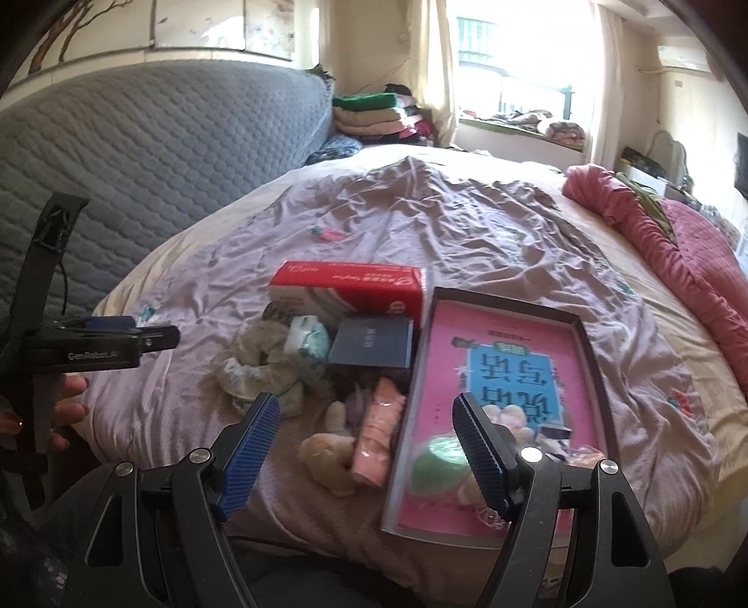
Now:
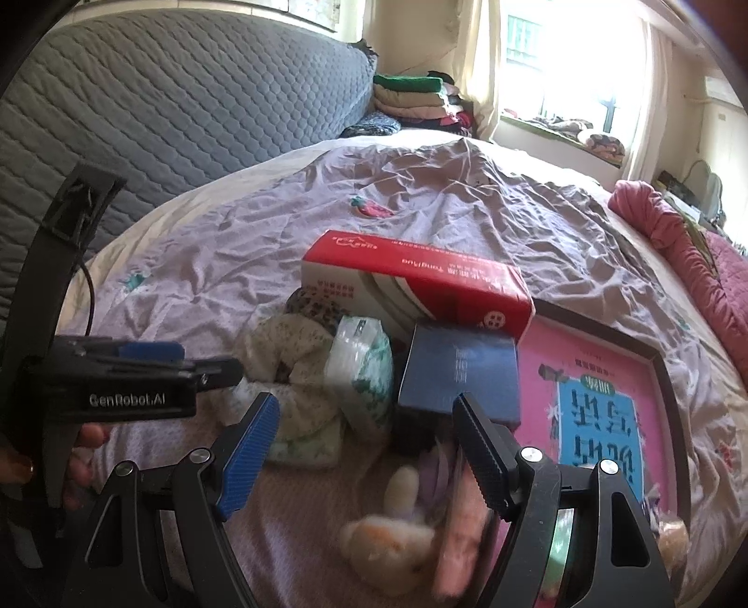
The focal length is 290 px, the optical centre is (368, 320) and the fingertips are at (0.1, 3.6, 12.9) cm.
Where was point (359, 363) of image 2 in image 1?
[302, 340]
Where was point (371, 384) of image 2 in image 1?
[310, 352]
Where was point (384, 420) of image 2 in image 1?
[326, 377]
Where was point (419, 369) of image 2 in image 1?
[342, 342]
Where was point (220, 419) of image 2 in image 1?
[225, 390]
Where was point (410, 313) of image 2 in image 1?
[340, 309]
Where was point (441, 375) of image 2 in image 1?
[356, 344]
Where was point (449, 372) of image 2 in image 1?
[361, 342]
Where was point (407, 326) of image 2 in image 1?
[339, 318]
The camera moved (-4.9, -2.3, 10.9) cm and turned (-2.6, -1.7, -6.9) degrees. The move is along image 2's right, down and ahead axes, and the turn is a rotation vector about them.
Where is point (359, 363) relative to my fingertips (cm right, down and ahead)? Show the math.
Match in image 1: (302, 340)
Lens distortion: small
Without the rotation = (302, 340) rotated by (2.6, 1.7, 6.9) degrees = (310, 319)
Shift in x = 310 − 359 = -49 px
Pixels from centre = 310 − 368 = -58 px
Depth = (focal length × move right − pixels from centre × move ahead) / shift = (290 × (-4.9) − (-58) × 10.9) / (-49) = (-1421 − (-632.2)) / (-49) = -788.8 / (-49) = 16.1 cm
Right of the camera = (x − centre x) × depth / focal length = (359 − 368) × 16.1 / 290 = -0.5 cm
Down from the camera = (y − centre y) × depth / focal length = (363 − 320) × 16.1 / 290 = 2.4 cm
From the fingertips = (right, down, depth) − fingertips = (-0.5, 2.4, 16.1) − (0.1, 3.6, 12.9) = (-0.6, -1.2, 3.2) cm
Between the fingers? no
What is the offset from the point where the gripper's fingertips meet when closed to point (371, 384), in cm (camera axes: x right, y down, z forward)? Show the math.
Match in image 1: (310, 352)
Lens distortion: small
Without the rotation = (310, 352) rotated by (2.6, 1.7, 6.9) degrees = (316, 332)
Shift in x = 316 − 371 = -55 px
Pixels from centre = 316 − 368 = -52 px
Depth = (focal length × move right − pixels from centre × move ahead) / shift = (290 × (-4.9) − (-52) × 10.9) / (-55) = (-1421 − (-566.8)) / (-55) = -854.2 / (-55) = 15.5 cm
Right of the camera = (x − centre x) × depth / focal length = (371 − 368) × 15.5 / 290 = 0.2 cm
Down from the camera = (y − centre y) × depth / focal length = (384 − 320) × 15.5 / 290 = 3.4 cm
From the fingertips = (right, down, depth) − fingertips = (0.2, 3.4, 15.5) − (0.1, 3.6, 12.9) = (0.1, -0.2, 2.6) cm
Between the fingers? no
